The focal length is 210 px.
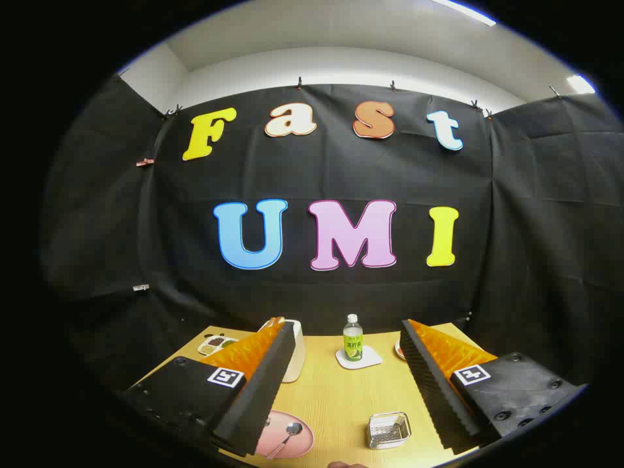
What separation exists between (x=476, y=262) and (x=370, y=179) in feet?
2.24

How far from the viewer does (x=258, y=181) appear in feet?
2.84

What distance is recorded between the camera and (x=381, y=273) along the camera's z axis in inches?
32.73

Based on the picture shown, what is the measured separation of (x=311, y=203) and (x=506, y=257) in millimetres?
950

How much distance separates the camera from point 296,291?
866 millimetres

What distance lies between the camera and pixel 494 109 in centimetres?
72.4

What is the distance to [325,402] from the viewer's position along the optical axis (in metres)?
0.39

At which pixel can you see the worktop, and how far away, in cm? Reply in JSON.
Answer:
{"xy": [344, 396], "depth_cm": 40.8}

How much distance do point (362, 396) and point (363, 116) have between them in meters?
1.20

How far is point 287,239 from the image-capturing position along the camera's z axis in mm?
860

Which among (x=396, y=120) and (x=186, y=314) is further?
(x=186, y=314)

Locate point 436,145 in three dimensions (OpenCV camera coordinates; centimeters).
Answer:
(55.5, -49.0, 79.0)

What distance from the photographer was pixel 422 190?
80.5 centimetres

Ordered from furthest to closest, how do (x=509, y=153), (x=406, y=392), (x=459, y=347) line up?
(x=509, y=153)
(x=406, y=392)
(x=459, y=347)

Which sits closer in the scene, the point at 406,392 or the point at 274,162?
the point at 406,392

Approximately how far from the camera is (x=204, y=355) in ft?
2.04

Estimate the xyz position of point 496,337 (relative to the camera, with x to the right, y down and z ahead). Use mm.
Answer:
(880, 594, 626)

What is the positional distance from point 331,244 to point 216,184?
1.975 feet
